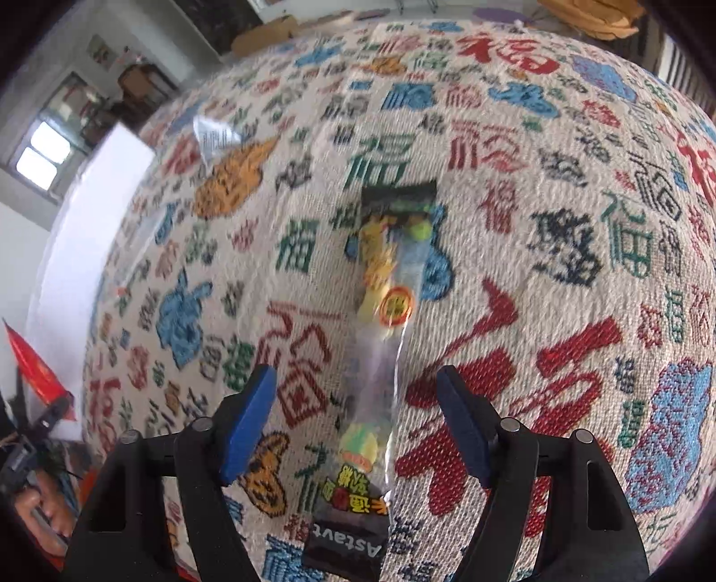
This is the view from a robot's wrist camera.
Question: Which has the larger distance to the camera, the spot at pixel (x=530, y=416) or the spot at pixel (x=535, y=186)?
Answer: The spot at pixel (x=535, y=186).

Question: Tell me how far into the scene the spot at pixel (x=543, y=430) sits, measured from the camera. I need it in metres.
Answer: ~0.096 m.

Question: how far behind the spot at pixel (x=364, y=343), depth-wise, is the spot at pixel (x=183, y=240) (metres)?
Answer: ~0.081 m.

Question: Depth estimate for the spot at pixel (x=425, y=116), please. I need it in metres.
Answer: ~0.170 m.

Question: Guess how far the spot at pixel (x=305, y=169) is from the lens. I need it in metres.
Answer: ~0.187 m.

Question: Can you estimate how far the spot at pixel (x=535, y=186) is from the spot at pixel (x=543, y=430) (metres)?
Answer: ~0.134 m.

